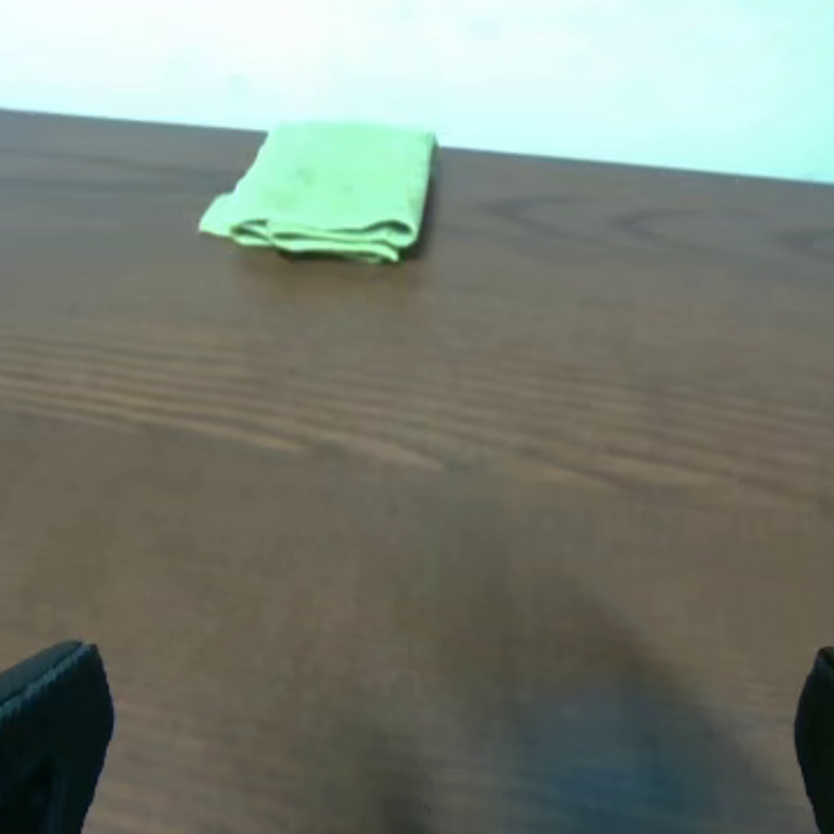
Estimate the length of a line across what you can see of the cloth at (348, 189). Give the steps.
True size ≈ 11.3 cm
Endpoints: (245, 177), (422, 199)
Apparent size = sqrt((422 - 245)^2 + (199 - 177)^2) = 178 px
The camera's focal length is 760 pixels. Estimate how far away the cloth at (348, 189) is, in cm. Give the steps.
Distance = focal length * true size / apparent size = 760 * 11.3 / 178 = 48.2 cm
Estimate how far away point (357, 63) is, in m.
0.58
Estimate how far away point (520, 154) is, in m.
0.59
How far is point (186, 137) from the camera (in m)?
0.59
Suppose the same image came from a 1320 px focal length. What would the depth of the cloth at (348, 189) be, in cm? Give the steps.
Distance = focal length * true size / apparent size = 1320 * 11.3 / 178 = 83.8 cm
